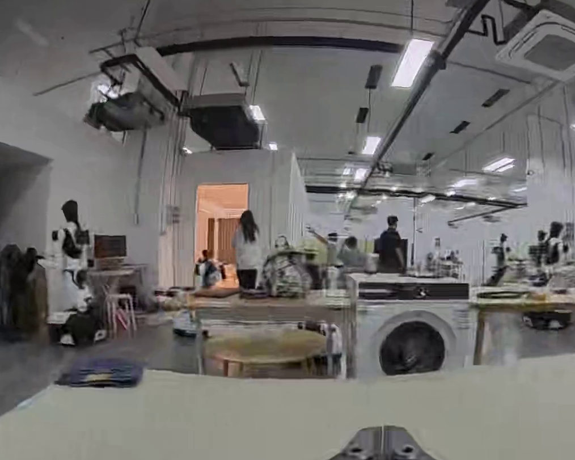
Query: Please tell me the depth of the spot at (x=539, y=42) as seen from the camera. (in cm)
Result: 226 cm
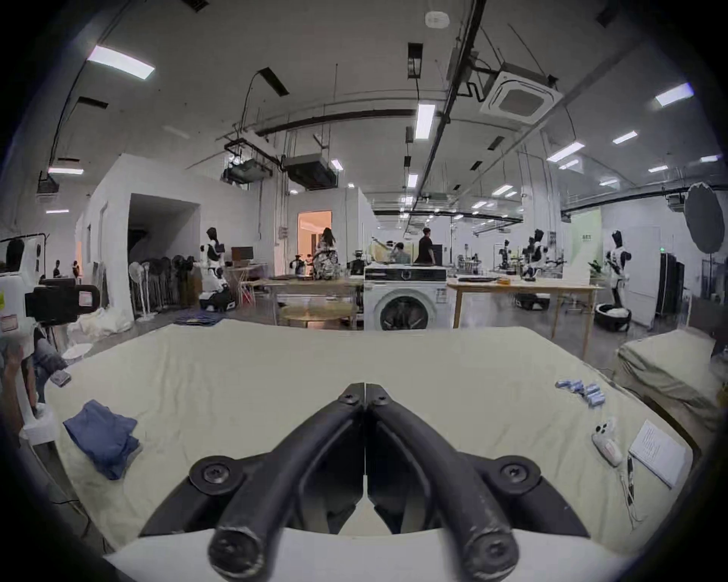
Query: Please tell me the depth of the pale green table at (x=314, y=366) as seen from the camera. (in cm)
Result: 68 cm
